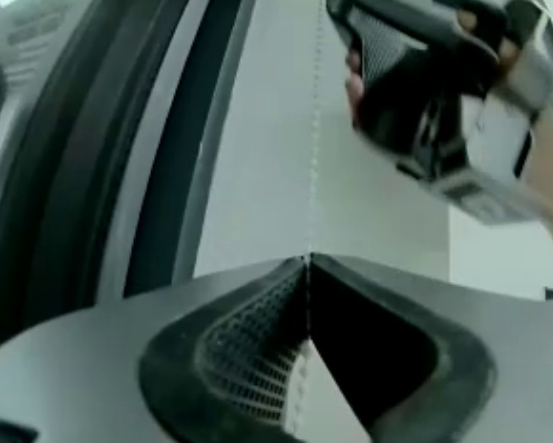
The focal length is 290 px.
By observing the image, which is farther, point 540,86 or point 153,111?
point 153,111

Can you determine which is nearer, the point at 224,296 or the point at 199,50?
the point at 224,296

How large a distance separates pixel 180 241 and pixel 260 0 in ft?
1.065

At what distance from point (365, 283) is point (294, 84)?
0.269 meters

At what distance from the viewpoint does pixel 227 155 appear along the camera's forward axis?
29.8cm

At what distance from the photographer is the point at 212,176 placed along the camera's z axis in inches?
11.53

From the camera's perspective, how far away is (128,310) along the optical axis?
0.079 m

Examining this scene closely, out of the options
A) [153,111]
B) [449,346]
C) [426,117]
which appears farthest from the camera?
[153,111]

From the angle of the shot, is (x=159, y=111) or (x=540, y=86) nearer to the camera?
(x=540, y=86)

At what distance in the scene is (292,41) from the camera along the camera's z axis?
0.303 metres

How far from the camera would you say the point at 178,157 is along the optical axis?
276 millimetres

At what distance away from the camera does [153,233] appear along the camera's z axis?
27.4 centimetres

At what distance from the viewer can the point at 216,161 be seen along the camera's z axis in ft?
0.972

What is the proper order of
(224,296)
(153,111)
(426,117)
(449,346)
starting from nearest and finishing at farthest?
(449,346) < (224,296) < (426,117) < (153,111)

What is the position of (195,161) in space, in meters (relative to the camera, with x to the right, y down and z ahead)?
(-0.079, -0.055, 0.273)

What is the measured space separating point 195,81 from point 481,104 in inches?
10.80

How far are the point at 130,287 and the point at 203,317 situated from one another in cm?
23.1

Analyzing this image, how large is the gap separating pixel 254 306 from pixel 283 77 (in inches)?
11.15

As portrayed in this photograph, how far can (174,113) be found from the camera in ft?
0.928

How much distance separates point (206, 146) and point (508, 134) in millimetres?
255

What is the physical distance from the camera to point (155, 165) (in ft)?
0.916

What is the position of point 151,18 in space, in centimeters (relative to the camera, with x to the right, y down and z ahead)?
(-13.7, -19.6, 23.5)

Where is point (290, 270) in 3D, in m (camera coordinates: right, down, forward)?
(0.005, 0.017, 0.106)
